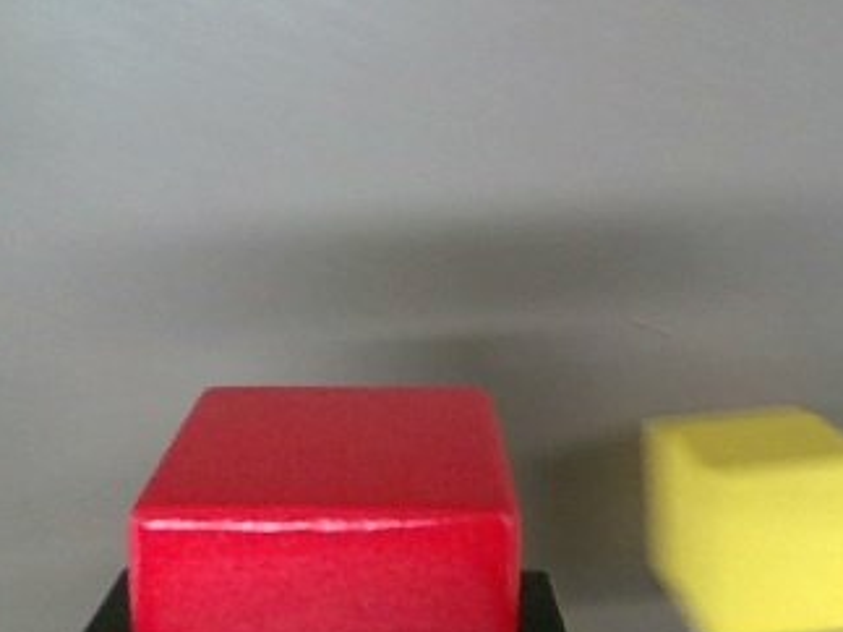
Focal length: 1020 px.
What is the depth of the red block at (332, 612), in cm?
13.4
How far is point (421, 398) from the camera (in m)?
0.173
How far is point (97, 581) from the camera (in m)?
0.314
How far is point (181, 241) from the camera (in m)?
0.300
